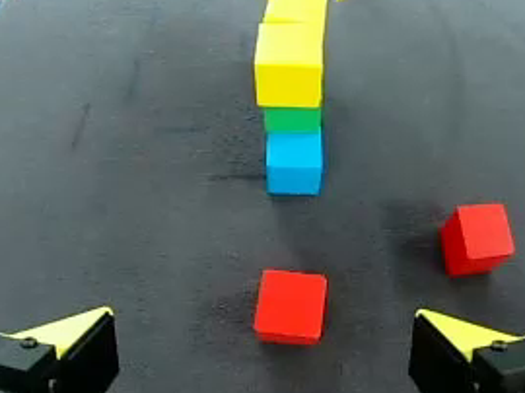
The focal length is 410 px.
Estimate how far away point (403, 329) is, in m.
0.20
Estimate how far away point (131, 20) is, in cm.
34.5
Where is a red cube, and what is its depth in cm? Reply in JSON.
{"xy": [292, 298], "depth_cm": 18.1}
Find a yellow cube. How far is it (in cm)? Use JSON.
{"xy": [288, 49], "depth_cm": 18.1}
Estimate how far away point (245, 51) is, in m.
0.31
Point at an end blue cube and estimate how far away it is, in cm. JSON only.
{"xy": [292, 152], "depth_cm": 22.2}
